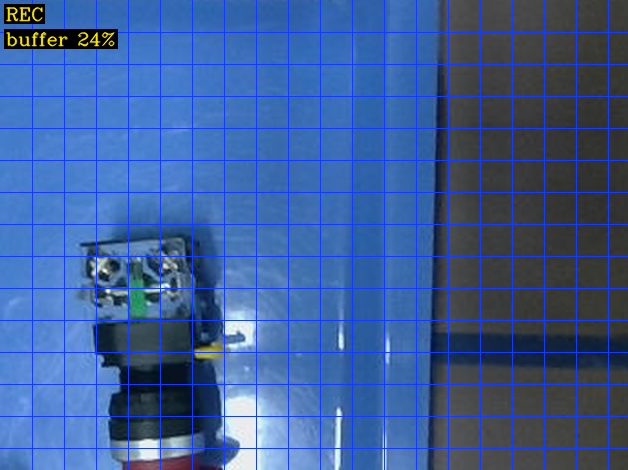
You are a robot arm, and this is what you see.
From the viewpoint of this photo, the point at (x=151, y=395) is 10.0 inches away.
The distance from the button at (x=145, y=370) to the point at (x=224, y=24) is 4.6 inches.
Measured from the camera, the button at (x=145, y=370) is 10.1 inches away.
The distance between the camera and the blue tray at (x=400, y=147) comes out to 9.9 inches.
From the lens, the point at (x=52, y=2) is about 11.2 inches away.
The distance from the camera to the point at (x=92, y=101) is 11.1 inches.
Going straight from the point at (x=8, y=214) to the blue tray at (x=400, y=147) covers 5.3 inches.
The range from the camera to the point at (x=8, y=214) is 11.1 inches.
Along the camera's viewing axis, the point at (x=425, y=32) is 9.9 inches out.
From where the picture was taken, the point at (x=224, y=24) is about 11.1 inches away.
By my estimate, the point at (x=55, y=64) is 11.2 inches from the camera.
